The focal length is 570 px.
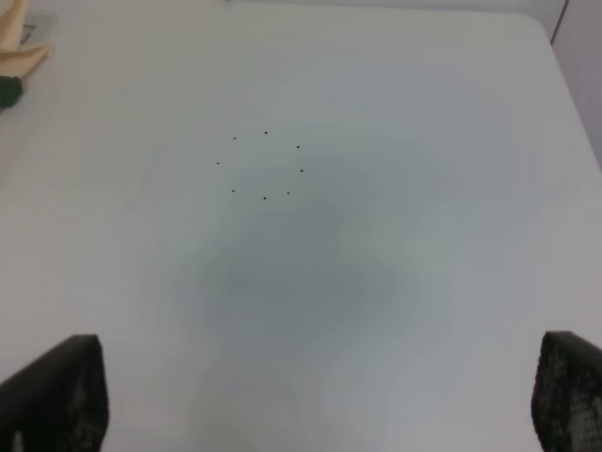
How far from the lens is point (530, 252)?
462 mm

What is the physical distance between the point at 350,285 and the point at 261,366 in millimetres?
93

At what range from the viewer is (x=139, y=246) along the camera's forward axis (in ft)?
1.51

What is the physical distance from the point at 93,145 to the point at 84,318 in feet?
0.62

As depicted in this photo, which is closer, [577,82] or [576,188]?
[576,188]

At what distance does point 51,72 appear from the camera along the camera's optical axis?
610mm

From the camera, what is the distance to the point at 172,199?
1.621 feet

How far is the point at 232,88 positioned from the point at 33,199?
8.84 inches

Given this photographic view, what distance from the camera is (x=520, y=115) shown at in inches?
22.65

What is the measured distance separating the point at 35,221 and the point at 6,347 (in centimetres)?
11.5

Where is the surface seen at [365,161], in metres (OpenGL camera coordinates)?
(0.058, 0.060, -0.529)

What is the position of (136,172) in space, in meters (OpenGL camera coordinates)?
(-0.149, 0.048, -0.515)

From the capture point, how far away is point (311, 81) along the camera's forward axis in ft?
1.99

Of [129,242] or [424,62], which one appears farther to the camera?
[424,62]

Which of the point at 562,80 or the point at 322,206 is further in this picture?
the point at 562,80

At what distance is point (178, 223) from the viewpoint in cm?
47.7

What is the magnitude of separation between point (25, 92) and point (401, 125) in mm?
381

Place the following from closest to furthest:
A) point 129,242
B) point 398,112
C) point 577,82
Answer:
point 129,242 < point 398,112 < point 577,82

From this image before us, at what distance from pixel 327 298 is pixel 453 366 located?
10.1 cm

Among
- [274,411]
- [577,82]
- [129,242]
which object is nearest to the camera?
[274,411]

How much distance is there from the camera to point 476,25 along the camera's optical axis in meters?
0.68

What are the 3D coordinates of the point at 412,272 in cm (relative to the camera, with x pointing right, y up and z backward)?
(8.5, -3.6, -44.8)

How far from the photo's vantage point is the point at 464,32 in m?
0.67
